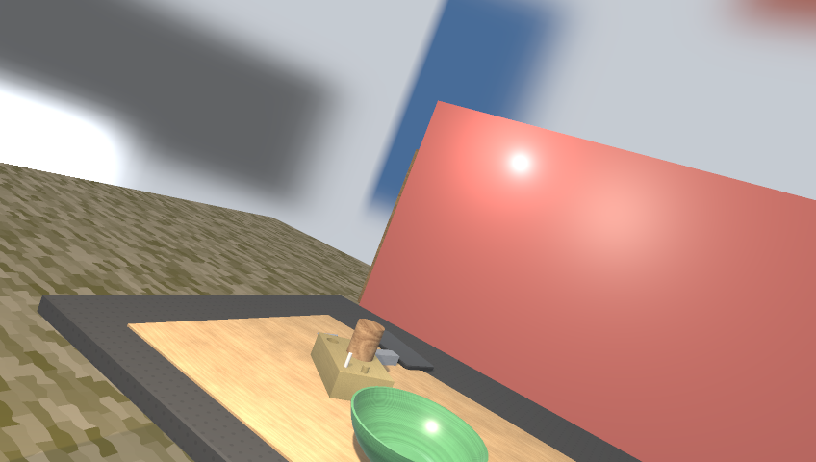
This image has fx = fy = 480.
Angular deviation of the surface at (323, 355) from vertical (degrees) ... 0
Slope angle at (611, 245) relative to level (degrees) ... 90
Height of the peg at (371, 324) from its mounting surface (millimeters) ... 50
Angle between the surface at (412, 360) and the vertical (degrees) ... 90
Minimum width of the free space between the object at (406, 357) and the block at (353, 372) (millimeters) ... 101
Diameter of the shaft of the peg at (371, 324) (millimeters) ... 42
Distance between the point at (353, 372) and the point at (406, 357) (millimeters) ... 257
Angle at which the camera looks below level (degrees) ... 4
